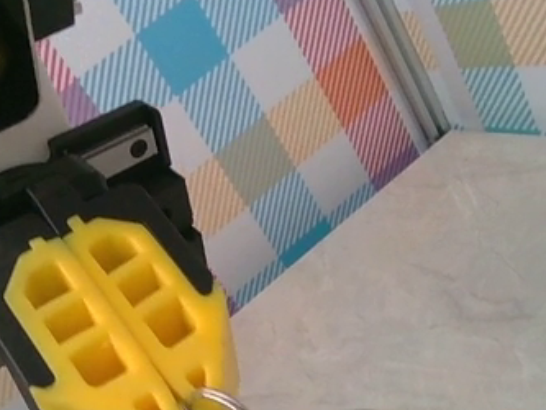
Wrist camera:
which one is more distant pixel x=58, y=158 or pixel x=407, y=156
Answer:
Farther: pixel x=407, y=156
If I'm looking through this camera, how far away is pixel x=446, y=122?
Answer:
Looks like 0.960 metres.
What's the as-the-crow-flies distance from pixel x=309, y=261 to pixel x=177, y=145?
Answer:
Best guess: 0.220 metres.
